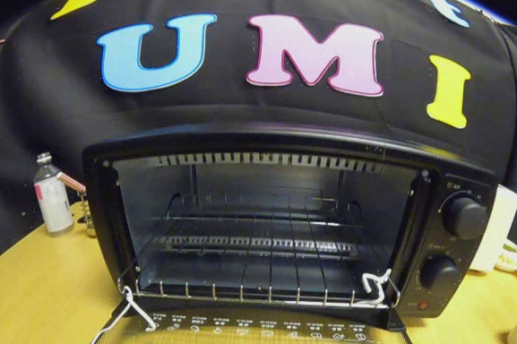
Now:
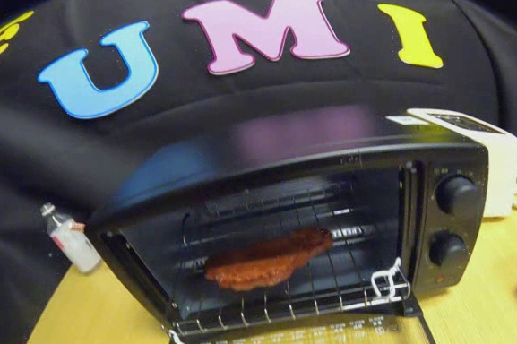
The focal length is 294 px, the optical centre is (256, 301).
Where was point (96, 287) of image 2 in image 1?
[56, 248]
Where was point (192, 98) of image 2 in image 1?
[218, 100]
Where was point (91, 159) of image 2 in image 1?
[102, 130]
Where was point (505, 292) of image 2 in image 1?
[485, 334]
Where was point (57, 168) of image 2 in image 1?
[67, 129]
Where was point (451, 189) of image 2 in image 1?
[458, 206]
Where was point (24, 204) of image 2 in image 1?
[22, 156]
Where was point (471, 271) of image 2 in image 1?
[451, 310]
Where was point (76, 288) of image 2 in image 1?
[36, 246]
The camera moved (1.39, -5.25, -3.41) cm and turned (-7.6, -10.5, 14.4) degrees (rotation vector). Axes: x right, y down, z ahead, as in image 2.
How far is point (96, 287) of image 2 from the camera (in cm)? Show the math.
Same point in image 1: (56, 248)
Lens distortion: too large to triangulate
Depth by eye ≈ 50.8 cm
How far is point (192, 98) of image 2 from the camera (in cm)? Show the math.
Same point in image 1: (218, 100)
Lens distortion: too large to triangulate
Depth by eye ≈ 53.8 cm
